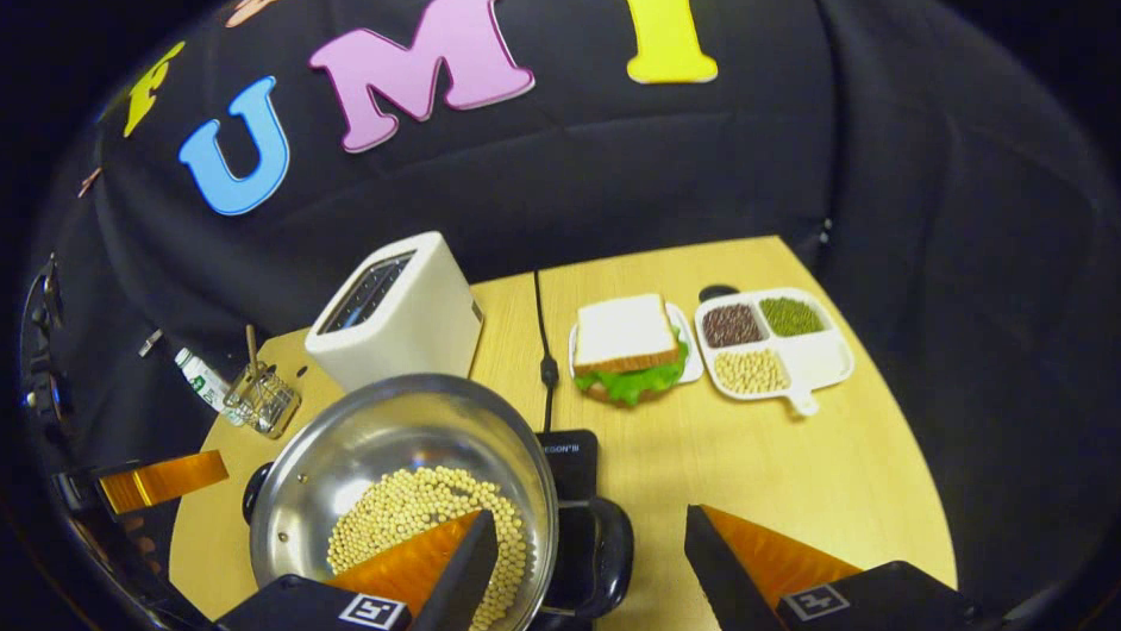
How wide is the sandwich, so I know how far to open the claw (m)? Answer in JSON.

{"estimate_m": 0.108}

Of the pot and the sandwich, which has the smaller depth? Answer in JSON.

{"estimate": "pot"}

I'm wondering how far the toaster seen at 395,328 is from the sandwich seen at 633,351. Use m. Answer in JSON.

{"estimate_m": 0.221}

